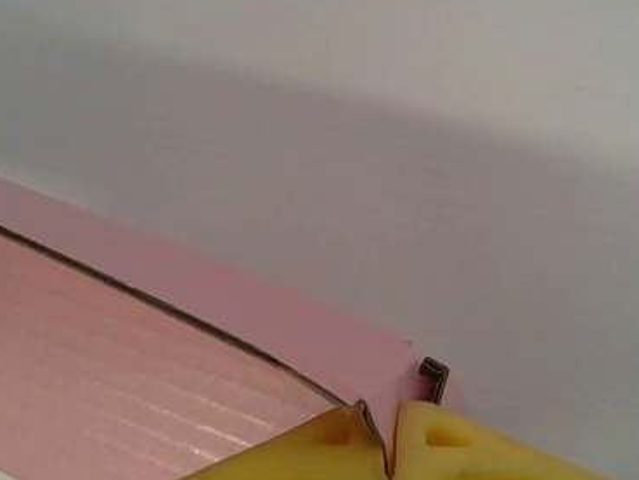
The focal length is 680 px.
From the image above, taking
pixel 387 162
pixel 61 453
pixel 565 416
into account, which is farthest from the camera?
pixel 387 162

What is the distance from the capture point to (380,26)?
0.24 meters

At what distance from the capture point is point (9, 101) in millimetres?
272

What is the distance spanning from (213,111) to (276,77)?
26 mm

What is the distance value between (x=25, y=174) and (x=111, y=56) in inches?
2.17

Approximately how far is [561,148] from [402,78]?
6.1cm

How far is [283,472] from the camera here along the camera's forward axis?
0.246ft

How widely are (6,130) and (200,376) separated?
0.609 feet

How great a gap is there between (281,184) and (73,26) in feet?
0.38

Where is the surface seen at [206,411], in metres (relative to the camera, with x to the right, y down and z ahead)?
(-0.020, 0.030, 0.125)

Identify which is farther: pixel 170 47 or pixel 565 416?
pixel 170 47

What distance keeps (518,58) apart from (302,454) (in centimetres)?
18.8

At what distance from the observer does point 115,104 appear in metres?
0.26

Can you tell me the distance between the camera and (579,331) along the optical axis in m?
0.20

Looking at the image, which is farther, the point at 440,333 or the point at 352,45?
the point at 352,45

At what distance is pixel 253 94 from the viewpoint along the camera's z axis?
0.25 metres

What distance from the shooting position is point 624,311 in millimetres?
197

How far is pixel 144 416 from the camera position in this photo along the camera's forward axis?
0.13 m

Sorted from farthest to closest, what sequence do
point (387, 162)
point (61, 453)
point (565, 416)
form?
point (387, 162)
point (565, 416)
point (61, 453)

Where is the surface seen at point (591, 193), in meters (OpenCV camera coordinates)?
(0.087, -0.015, 0.209)

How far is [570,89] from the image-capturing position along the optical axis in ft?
0.72

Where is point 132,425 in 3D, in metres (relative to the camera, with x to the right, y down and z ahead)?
(-0.033, 0.033, 0.129)
